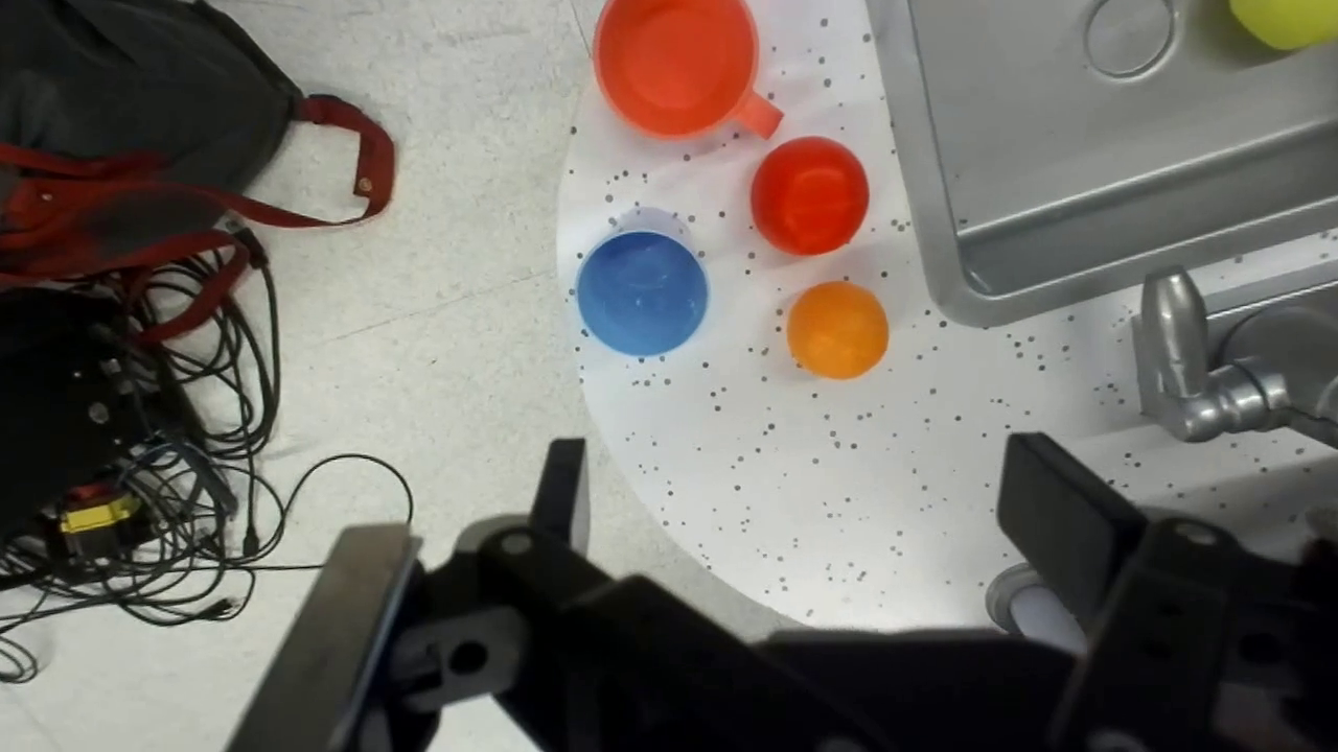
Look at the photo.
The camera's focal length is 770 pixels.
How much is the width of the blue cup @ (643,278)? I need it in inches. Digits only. 1.8
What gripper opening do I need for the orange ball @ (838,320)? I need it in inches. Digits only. 1.6
